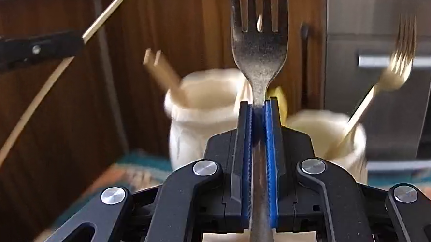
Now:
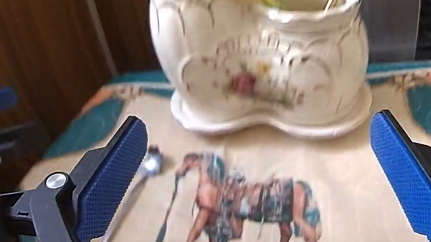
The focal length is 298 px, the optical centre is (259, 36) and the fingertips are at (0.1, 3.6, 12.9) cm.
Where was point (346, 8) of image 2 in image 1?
[353, 159]
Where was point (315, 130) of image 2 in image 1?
out of view
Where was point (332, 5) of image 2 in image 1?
[340, 147]
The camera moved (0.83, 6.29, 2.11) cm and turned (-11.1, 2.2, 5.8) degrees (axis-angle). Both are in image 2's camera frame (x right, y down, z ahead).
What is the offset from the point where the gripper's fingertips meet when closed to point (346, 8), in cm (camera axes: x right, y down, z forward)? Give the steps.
In image 1: (353, 159)
Lens distortion: too large to triangulate
Depth by eye ≈ 18.8 cm
Right of the camera ≈ 5.7 cm
Down from the camera ≈ -1.8 cm
Offset = (right, down, depth) - fingertips = (5.7, -1.8, 18.8) - (0.1, 3.6, 12.9) = (5.6, -5.4, 5.9) cm
Between the fingers? no
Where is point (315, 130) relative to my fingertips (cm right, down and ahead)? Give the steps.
In image 1: out of view, so can't triangulate
Depth by eye ≈ 21.9 cm
Right of the camera ≈ 4.3 cm
Down from the camera ≈ 7.2 cm
Offset = (right, down, depth) - fingertips = (4.3, 7.2, 21.9) - (0.1, 3.6, 12.9) = (4.2, 3.6, 9.0) cm
Between the fingers? no
